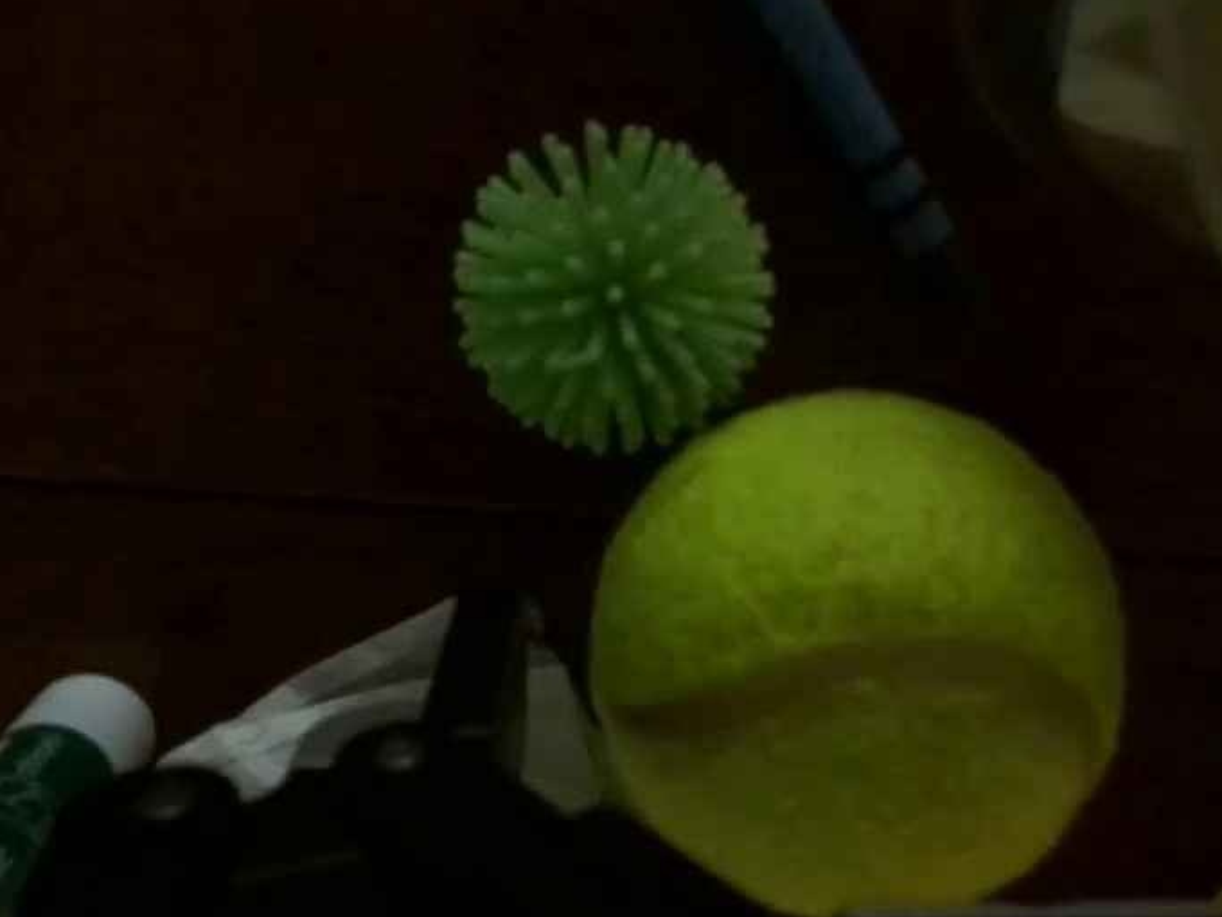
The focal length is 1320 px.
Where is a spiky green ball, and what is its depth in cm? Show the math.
Position in the image: (615, 290)
Edge pixels: (453, 288), (775, 288)
Size in pixels = 775 - 453 = 322 px
Actual size ~ 3.9 cm
Depth = focal length * actual size / size in pixels = 1320 * 3.9 / 322 = 16.0 cm
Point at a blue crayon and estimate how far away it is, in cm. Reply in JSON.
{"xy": [800, 38], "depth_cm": 17.0}
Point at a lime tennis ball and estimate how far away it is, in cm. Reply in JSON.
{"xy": [867, 556], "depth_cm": 13.7}
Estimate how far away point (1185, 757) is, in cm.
20.6
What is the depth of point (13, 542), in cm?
18.6
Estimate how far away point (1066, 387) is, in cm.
19.1
